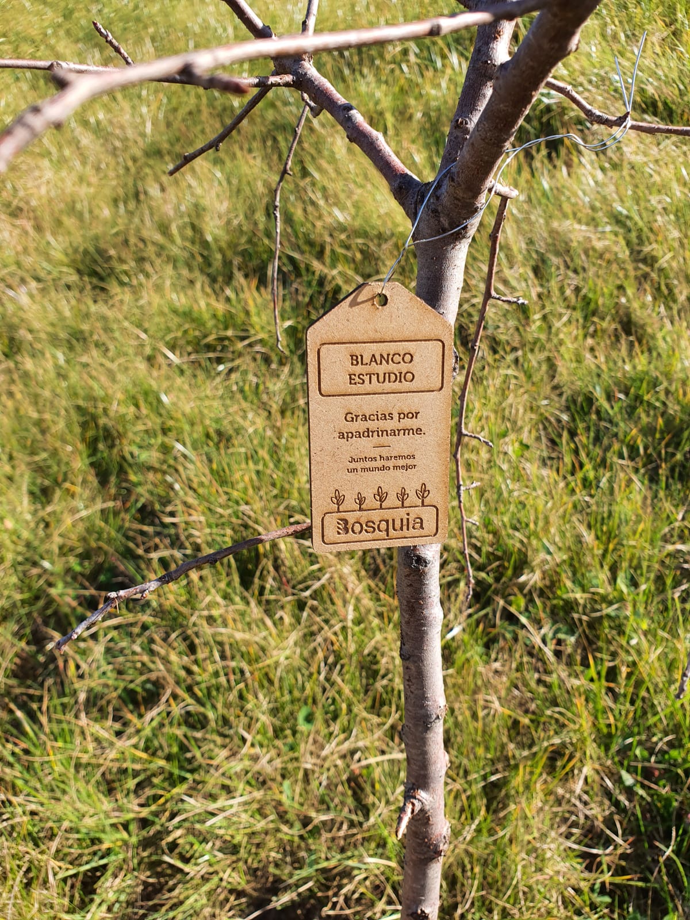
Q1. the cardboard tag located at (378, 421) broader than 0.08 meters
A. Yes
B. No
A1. B. No

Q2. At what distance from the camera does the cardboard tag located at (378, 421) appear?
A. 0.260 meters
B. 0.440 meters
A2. B. 0.440 meters

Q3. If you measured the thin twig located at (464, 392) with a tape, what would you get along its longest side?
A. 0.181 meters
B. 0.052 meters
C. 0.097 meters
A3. A. 0.181 meters

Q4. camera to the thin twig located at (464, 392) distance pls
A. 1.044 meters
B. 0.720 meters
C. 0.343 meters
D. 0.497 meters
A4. D. 0.497 meters

